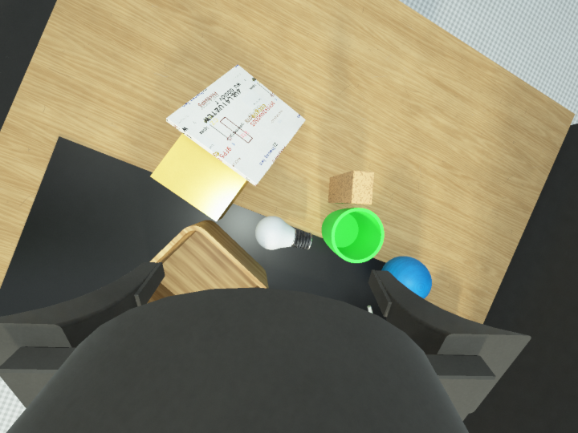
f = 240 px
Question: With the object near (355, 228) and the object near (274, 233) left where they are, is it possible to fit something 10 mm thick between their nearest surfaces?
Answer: Yep

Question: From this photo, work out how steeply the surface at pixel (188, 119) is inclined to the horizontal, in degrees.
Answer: 29 deg

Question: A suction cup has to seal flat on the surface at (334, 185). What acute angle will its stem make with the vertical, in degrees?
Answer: 90 deg

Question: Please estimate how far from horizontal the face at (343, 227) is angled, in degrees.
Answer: 0 deg

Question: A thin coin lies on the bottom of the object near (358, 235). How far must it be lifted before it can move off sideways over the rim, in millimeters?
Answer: 59 mm

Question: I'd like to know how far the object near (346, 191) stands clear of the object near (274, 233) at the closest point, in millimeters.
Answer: 54 mm

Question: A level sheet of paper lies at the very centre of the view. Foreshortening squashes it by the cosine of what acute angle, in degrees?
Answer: 9 deg

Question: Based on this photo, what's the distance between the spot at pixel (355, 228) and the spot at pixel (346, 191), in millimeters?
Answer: 95 mm

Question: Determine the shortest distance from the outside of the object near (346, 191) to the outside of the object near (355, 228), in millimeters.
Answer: 5 mm

